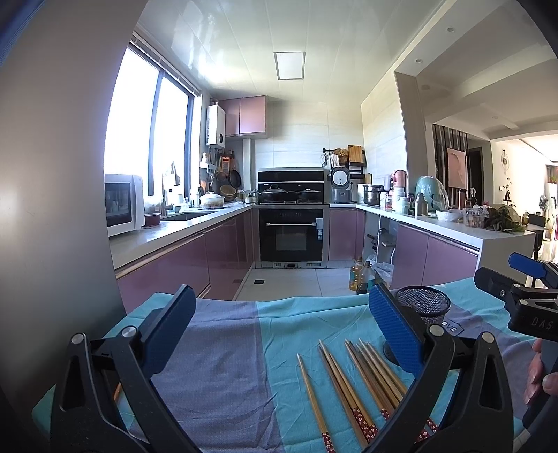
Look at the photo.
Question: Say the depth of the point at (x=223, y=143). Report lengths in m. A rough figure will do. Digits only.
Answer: 2.6

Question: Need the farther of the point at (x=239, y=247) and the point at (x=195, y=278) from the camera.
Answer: point at (x=239, y=247)

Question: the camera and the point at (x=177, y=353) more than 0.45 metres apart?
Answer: no

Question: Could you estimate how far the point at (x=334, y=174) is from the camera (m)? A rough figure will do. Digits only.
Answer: 2.7

